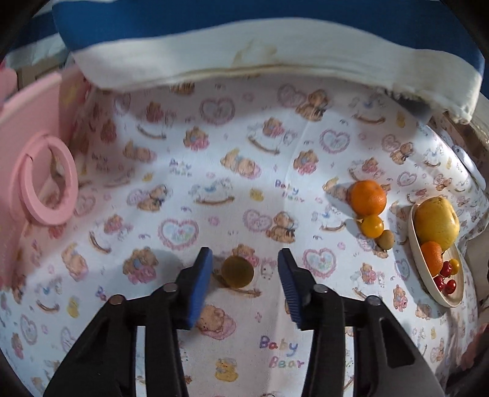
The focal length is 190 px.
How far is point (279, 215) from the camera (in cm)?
18.9
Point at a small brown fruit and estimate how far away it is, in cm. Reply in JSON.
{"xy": [237, 271], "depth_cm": 12.3}
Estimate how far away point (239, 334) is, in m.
0.109
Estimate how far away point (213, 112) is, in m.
0.175
